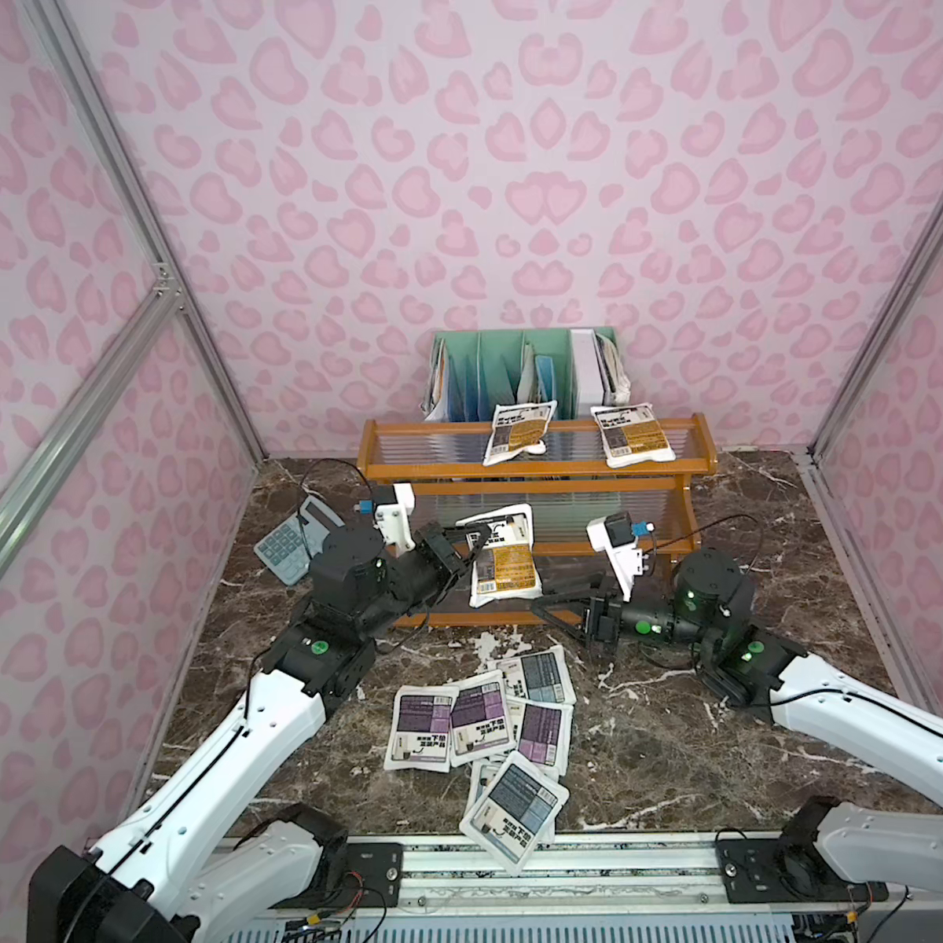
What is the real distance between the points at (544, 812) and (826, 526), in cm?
76.5
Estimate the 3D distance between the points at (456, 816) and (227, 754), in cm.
43.2
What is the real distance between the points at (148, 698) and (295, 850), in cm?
47.2
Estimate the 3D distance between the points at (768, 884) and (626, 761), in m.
0.218
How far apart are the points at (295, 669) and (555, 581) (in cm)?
31.3
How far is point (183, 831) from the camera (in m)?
0.423
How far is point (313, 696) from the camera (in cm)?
51.5
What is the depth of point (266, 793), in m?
0.821
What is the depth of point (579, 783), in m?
0.825
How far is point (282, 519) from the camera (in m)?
1.125
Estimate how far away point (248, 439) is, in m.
1.215
